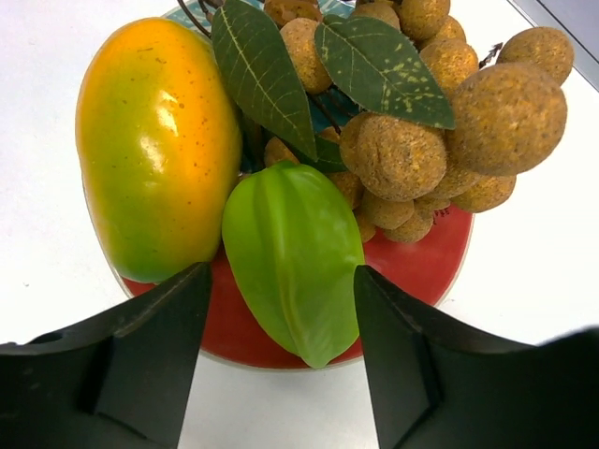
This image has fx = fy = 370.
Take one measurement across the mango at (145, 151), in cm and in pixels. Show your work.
Physical size ≈ 6.3 cm
Edges: (80, 166), (239, 130)
Size in pixels = √((239 - 80)² + (166 - 130)²) = 163 px
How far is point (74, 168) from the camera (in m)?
0.19
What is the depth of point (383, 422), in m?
0.10
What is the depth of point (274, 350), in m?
0.18
